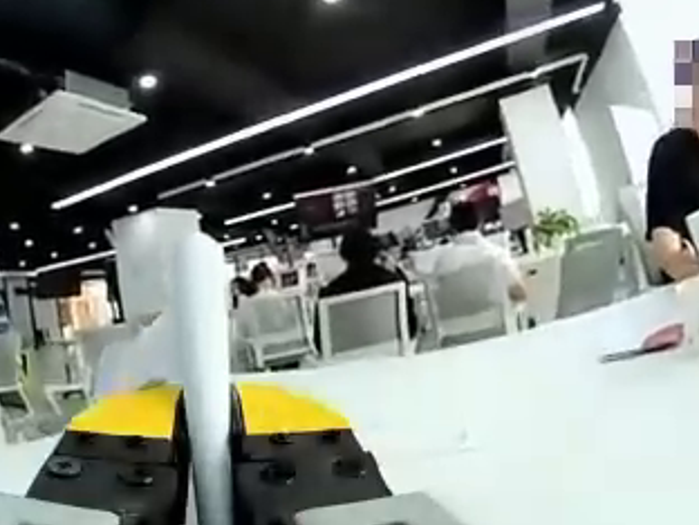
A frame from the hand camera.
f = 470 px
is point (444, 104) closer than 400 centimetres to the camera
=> no
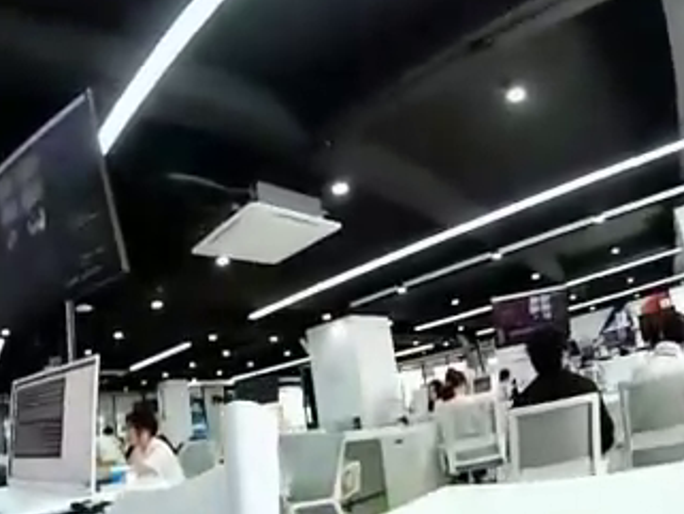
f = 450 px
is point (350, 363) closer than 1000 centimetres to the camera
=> yes
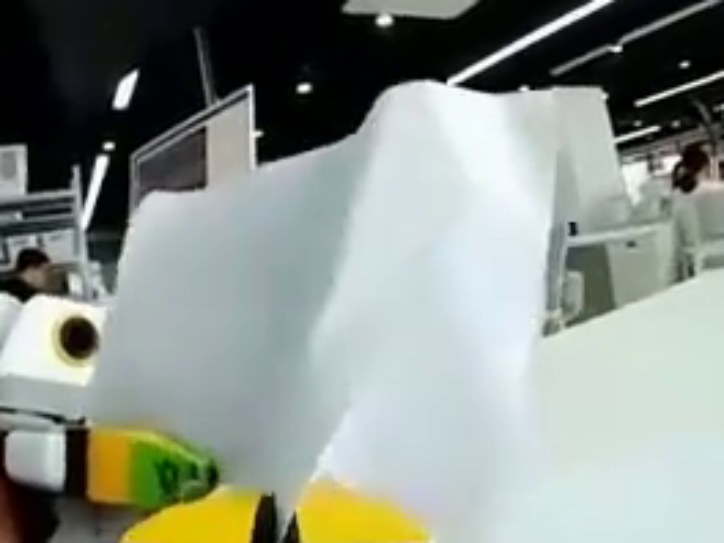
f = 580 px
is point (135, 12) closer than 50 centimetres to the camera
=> no
